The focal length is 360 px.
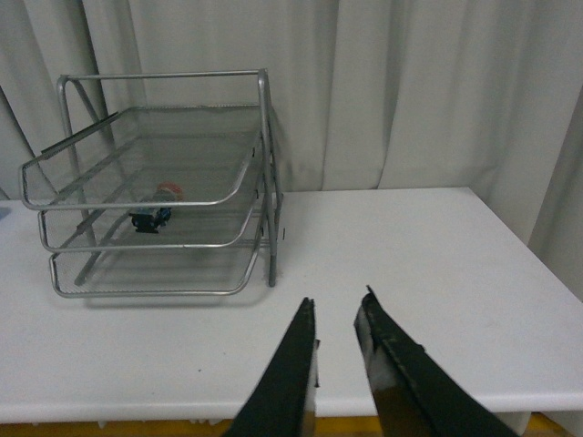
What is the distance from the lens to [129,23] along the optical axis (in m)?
0.570

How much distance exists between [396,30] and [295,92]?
18.9 centimetres

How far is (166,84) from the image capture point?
0.617 m

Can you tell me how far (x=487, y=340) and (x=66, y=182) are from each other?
54.6 cm

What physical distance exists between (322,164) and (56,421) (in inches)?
21.73

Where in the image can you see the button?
(155, 208)

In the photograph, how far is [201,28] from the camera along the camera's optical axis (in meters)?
0.573

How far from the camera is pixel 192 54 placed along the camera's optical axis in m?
0.591

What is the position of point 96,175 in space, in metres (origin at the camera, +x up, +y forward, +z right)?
(0.067, 0.506, -0.275)

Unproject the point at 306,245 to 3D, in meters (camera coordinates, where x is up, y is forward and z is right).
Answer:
(-0.036, 0.588, 0.024)

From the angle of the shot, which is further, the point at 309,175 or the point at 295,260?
the point at 309,175

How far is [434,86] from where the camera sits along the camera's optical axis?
62.5cm

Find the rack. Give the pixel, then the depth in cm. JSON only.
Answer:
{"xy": [232, 192], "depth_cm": 38.0}

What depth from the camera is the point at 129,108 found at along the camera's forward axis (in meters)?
0.630

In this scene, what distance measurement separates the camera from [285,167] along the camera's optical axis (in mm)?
706

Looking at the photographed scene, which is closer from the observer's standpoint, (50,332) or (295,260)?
(50,332)

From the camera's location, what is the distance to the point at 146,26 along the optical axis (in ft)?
1.865

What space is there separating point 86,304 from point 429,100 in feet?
2.083

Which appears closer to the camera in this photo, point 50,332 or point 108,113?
point 50,332
